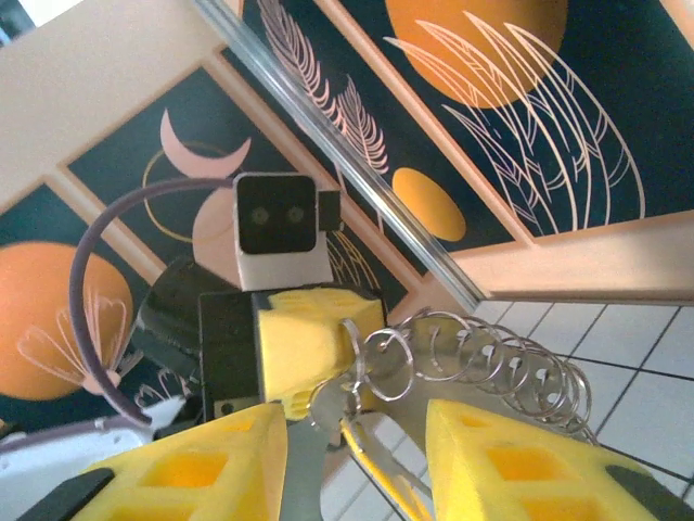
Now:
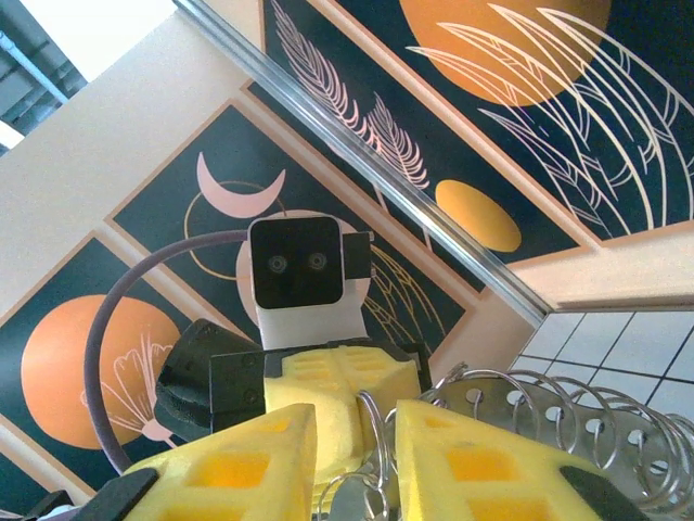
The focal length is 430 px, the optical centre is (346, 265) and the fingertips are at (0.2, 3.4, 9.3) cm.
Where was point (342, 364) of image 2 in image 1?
[321, 301]
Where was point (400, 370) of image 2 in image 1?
[369, 306]
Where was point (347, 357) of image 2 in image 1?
[324, 296]
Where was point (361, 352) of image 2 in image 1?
[335, 292]
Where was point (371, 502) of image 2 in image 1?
[347, 400]
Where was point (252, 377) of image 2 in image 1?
[235, 313]
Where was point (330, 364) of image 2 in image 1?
[311, 300]
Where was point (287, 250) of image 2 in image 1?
[270, 202]
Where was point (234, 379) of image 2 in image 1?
[220, 315]
